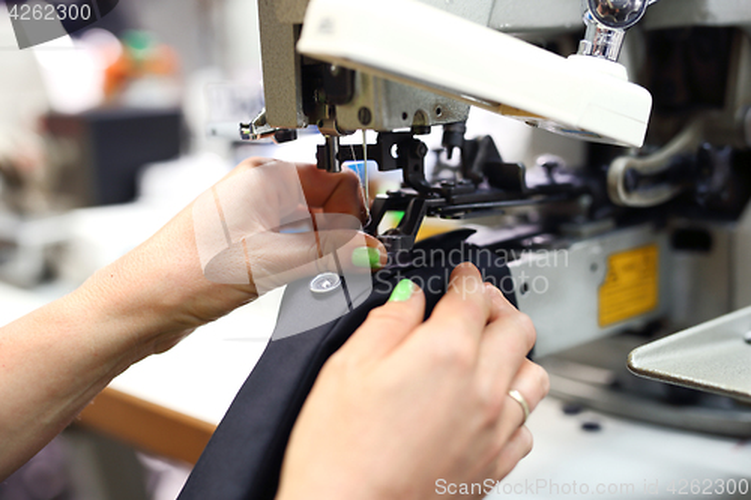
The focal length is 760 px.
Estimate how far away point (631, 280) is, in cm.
50.7
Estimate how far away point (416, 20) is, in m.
0.273
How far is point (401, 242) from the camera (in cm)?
35.3
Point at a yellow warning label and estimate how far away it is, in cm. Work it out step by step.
Pixel: (630, 286)
Edges: (604, 326), (652, 245)
Apparent size = sqrt((652 - 604)^2 + (326 - 245)^2) = 94 px
Actual size ≈ 6.3 cm
Distance = focal length * actual size / apparent size = 760 * 6.3 / 94 = 50.9 cm
